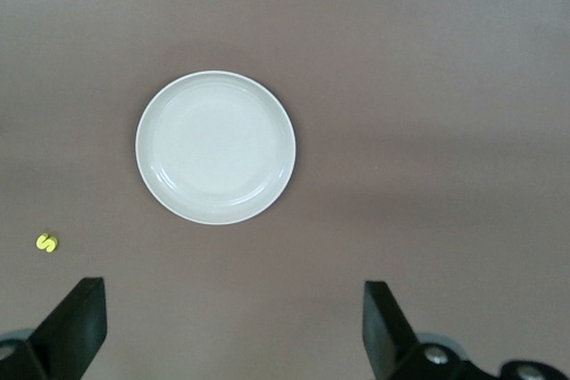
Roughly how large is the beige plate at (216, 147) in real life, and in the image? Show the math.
Actual span ~ 20.0 cm
Opposite edges: (135, 147), (295, 147)
Span in pixels = 295 - 135 = 160 px
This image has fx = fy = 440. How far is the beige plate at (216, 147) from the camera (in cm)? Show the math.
Distance = focal length * actual span / span in pixels = 440 * 20.0 / 160 = 55.0 cm
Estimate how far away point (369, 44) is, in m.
0.549
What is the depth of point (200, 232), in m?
0.599
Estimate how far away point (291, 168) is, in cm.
55.8
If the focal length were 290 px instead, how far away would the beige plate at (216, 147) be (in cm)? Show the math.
Distance = focal length * actual span / span in pixels = 290 * 20.0 / 160 = 36.2 cm
